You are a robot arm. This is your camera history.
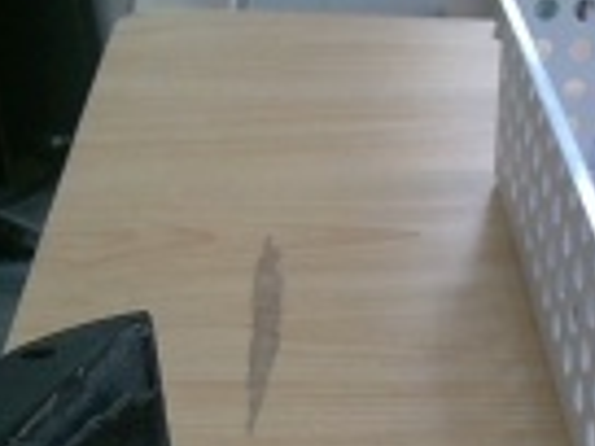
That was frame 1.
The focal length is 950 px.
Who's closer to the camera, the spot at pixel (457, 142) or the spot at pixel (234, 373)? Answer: The spot at pixel (234, 373) is closest.
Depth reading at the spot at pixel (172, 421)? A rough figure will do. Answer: That's 275 mm.
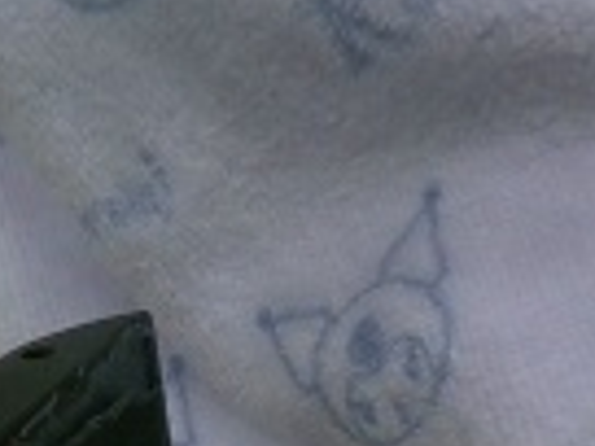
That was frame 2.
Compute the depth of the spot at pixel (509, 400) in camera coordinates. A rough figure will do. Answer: About 92 mm from the camera.
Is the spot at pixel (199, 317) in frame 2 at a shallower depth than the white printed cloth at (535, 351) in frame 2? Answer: No.
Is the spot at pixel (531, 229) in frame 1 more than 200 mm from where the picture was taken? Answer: Yes.
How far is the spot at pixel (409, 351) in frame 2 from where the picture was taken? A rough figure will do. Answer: Somewhere near 102 mm.
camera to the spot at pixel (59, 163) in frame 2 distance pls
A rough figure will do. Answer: Its depth is about 124 mm.
